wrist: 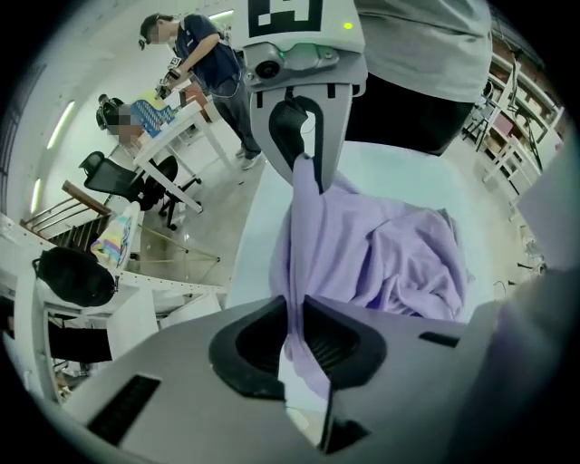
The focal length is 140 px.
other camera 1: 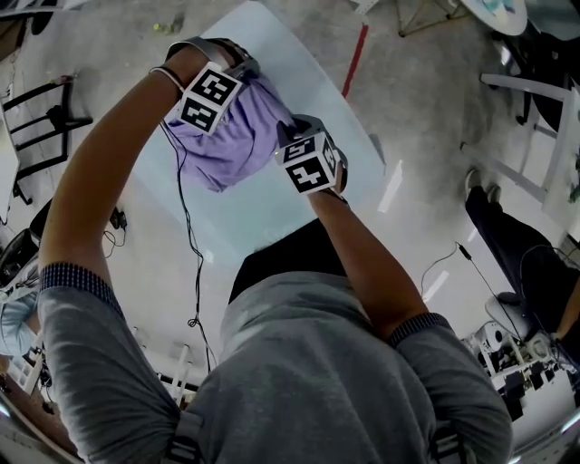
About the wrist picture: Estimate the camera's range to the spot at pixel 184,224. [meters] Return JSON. {"estimate_m": 1.234}
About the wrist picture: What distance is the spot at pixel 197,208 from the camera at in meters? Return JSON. {"estimate_m": 1.202}
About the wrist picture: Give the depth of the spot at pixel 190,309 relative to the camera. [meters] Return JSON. {"estimate_m": 0.695}
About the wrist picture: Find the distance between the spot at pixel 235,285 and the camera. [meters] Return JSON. {"estimate_m": 0.238}
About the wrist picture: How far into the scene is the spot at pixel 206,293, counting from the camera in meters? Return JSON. {"estimate_m": 0.701}
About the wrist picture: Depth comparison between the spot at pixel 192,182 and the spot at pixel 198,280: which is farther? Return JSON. {"estimate": "spot at pixel 192,182"}
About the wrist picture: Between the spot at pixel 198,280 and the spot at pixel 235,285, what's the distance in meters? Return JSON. {"estimate_m": 1.022}
